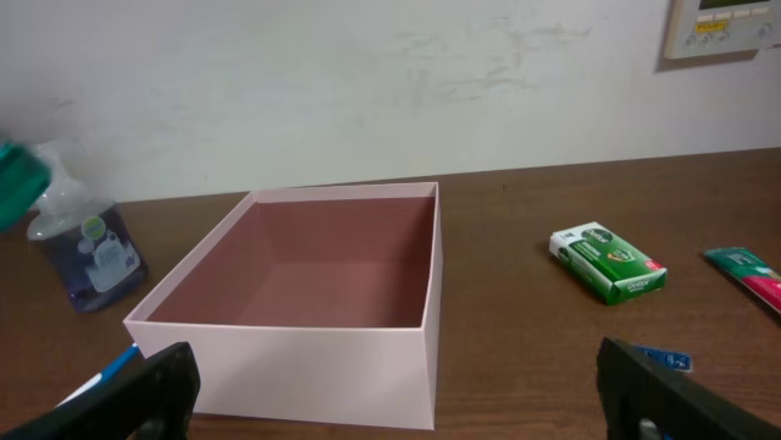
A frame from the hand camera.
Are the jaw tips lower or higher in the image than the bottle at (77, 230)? In the image, the jaw tips appear lower than the bottle at (77, 230).
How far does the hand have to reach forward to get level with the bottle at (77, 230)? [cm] About 27.7 cm along the axis.
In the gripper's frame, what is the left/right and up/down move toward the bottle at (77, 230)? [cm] Go 31.1 cm to the left and 10.2 cm down.
